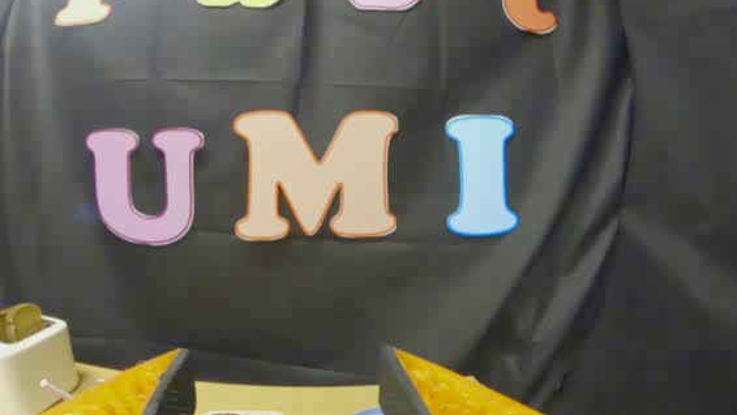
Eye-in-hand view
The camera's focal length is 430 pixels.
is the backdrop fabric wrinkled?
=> Yes, the backdrop has visible folds and wrinkles.
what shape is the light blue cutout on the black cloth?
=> It's shaped like a capital letter I with serifs.
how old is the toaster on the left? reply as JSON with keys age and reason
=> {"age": null, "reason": "can't tell the toaster's age from a photo"}
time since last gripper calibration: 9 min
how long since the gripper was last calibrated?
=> 9 min
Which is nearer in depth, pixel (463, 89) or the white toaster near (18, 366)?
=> The white toaster near (18, 366)
